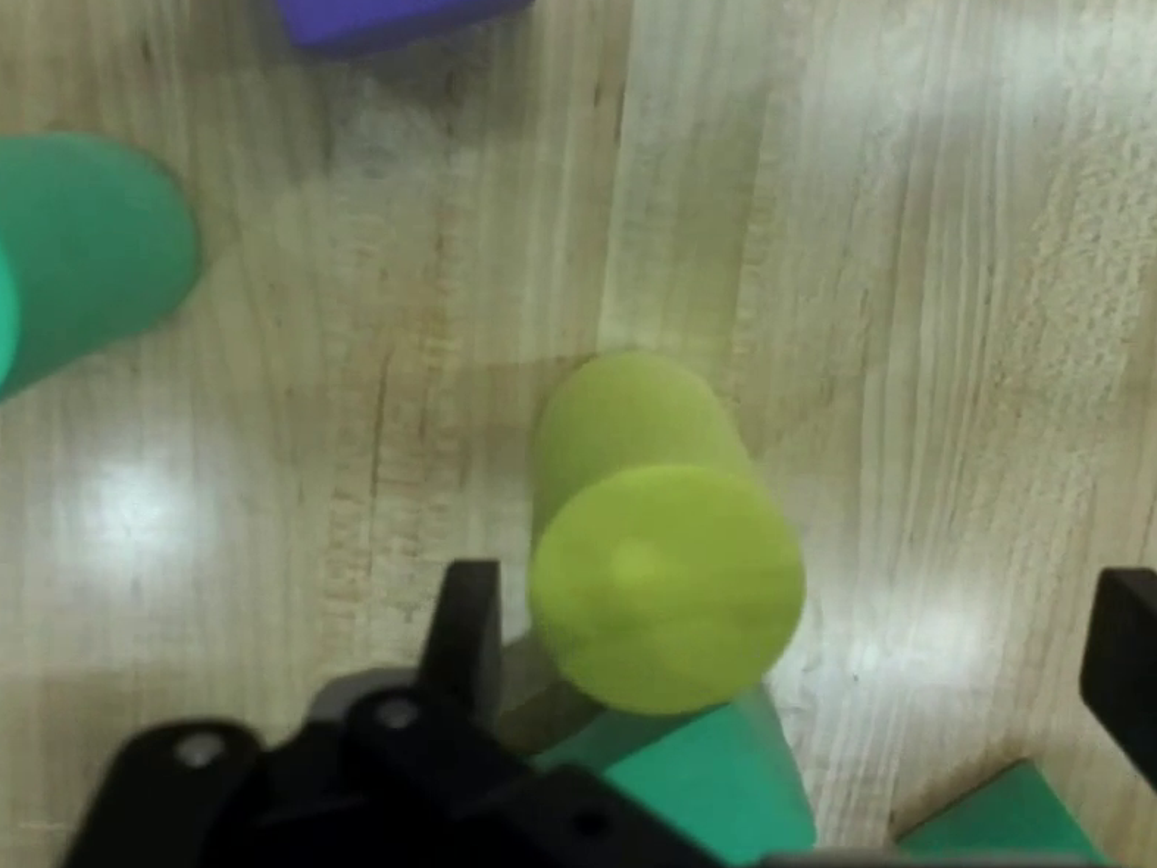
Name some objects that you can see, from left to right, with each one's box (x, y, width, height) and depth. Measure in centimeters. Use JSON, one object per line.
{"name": "yellow cylinder", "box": [529, 353, 275, 362], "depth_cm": 14.6}
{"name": "green block", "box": [535, 686, 281, 181], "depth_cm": 20.2}

